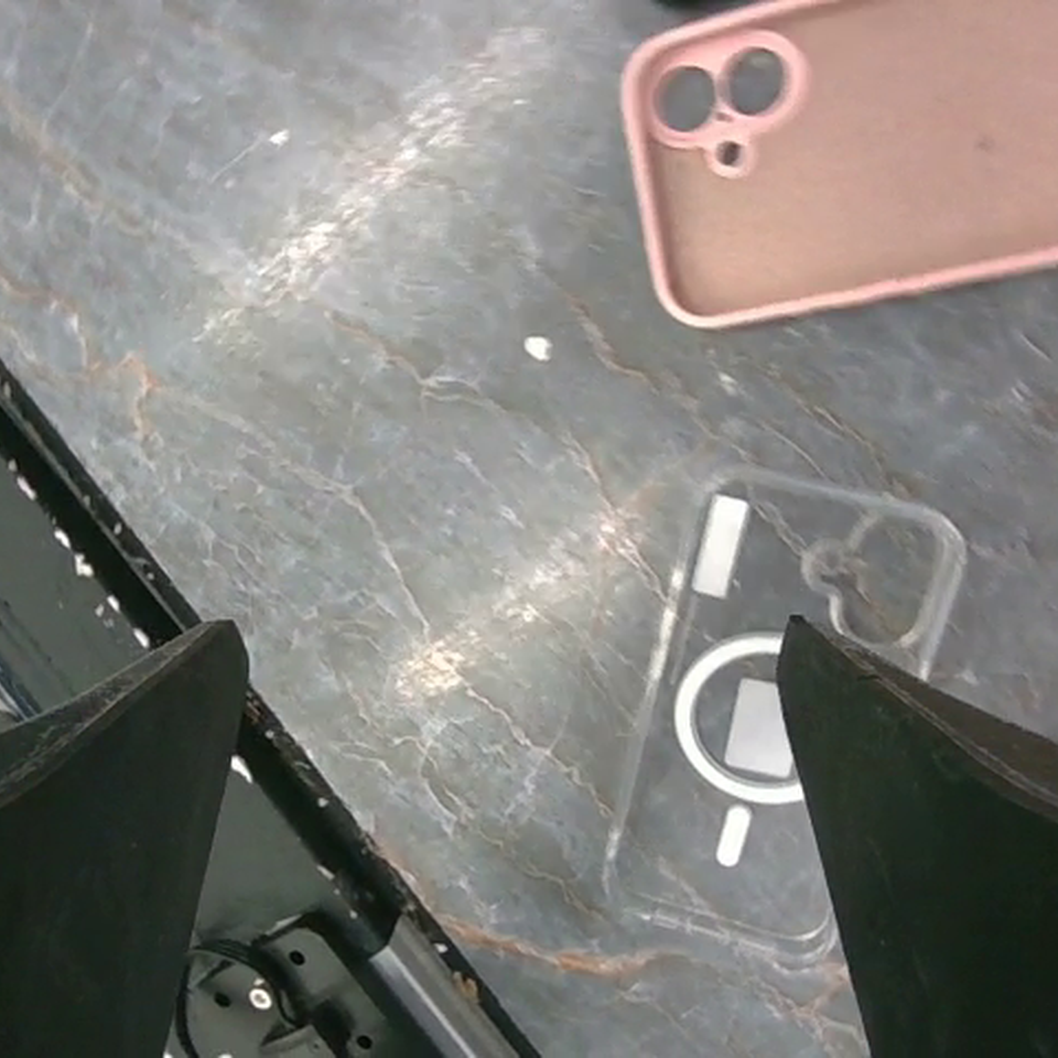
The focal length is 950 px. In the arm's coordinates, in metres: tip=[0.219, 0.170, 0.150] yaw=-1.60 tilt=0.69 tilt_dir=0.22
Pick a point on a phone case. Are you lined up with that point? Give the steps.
Phone case: pixel (893, 148)
Where the gripper would land if it went straight down: (607, 487)
Gap right in the picture ≈ 0.073 m
Gap up in the picture ≈ 0.091 m
Picture right, in the arm's axes = (cos(yaw), sin(yaw)) = (cos(-1.60), sin(-1.60)) = (-0.029, -1.000)
Picture up, in the arm's axes = (-sin(yaw), cos(yaw)) = (1.000, -0.029)
Move = gap right × picture right + gap up × picture up = 0.073 × (-0.029, -1.000) + 0.091 × (1.000, -0.029) = (0.089, -0.076) m
Goal = tip + move = (0.219, 0.170) + (0.089, -0.076) = (0.308, 0.094) m
Length of the move = √(0.089² + (-0.076)²) = 0.117 m
Lined up (within 0.02 m)? 0.117 ≥ 0.02, so no
